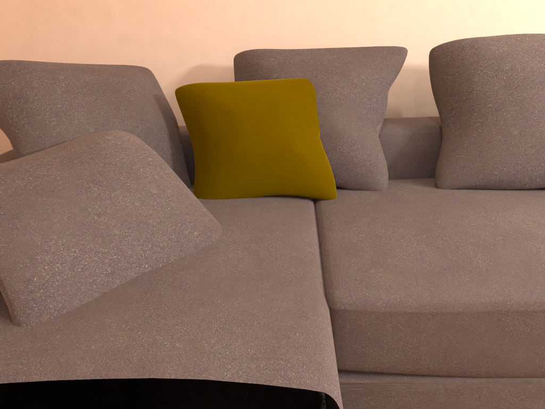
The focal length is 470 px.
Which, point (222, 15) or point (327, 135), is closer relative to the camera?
point (327, 135)

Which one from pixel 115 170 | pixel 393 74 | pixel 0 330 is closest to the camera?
pixel 0 330

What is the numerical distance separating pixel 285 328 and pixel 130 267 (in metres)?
0.45

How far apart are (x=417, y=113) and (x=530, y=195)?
837mm

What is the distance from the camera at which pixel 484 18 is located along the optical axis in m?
2.25

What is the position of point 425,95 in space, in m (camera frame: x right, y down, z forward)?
(0.77, -0.55, 2.39)

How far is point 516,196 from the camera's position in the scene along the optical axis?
1.71 meters

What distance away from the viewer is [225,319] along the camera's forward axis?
3.42ft

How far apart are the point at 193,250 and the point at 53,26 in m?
1.67

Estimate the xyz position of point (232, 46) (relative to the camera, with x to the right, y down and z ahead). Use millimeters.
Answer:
(-200, -787, 2345)

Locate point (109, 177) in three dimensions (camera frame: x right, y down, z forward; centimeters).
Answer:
(-45, -7, 129)

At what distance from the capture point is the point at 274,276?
124 cm

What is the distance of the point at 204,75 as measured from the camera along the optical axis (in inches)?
94.6

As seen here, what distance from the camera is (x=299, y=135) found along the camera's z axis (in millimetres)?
1792

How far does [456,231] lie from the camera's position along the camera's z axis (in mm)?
1409

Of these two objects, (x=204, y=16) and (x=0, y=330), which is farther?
(x=204, y=16)

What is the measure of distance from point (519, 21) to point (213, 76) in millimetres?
1500

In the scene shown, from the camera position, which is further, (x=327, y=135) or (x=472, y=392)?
(x=327, y=135)

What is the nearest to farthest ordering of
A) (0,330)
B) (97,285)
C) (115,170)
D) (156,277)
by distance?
1. (0,330)
2. (97,285)
3. (156,277)
4. (115,170)

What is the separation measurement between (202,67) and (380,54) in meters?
0.91

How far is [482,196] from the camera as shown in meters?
1.72

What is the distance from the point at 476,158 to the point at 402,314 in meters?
0.89

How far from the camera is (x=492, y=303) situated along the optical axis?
1.14 meters
